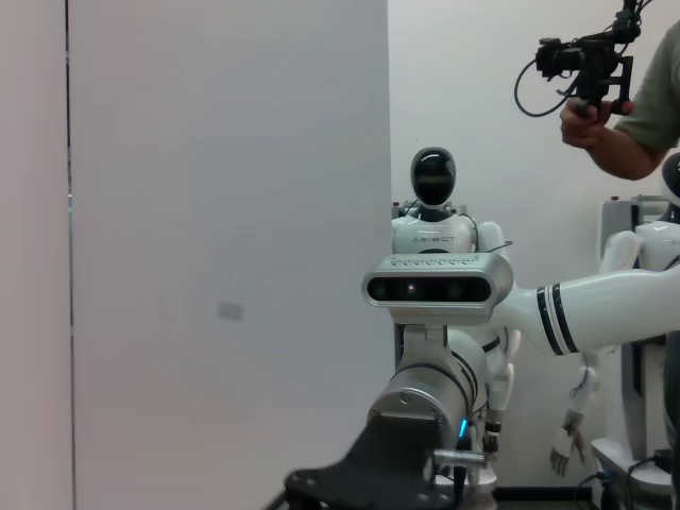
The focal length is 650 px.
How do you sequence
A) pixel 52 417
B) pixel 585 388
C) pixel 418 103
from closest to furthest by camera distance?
pixel 52 417, pixel 585 388, pixel 418 103

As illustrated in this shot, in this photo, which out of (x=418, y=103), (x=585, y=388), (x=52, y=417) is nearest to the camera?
(x=52, y=417)

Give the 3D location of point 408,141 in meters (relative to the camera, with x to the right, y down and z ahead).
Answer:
(0.331, -0.510, 2.838)

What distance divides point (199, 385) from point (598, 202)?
244.9 cm

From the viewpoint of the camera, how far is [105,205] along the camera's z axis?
2.678 ft

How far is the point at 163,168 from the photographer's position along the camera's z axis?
816 mm

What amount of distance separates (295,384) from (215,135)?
32.9cm

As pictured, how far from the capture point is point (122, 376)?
82.0 centimetres

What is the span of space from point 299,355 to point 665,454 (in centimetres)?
223.5

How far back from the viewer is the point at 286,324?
2.678 ft

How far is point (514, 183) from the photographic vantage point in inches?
112.00

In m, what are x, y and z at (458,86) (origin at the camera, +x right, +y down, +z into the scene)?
(0.544, -0.746, 2.824)

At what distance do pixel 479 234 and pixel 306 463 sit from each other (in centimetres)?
173.0

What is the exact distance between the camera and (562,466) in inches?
98.60

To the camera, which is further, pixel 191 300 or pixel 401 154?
pixel 401 154

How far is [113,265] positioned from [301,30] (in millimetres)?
376

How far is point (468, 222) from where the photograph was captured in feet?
7.97

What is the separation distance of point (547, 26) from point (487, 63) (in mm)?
300

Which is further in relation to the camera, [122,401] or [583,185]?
[583,185]

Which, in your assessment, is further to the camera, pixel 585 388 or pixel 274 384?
pixel 585 388

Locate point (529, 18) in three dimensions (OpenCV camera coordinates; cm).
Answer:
(84.6, -103.3, 281.3)

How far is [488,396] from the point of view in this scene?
97.37 inches

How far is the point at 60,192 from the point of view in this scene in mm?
800
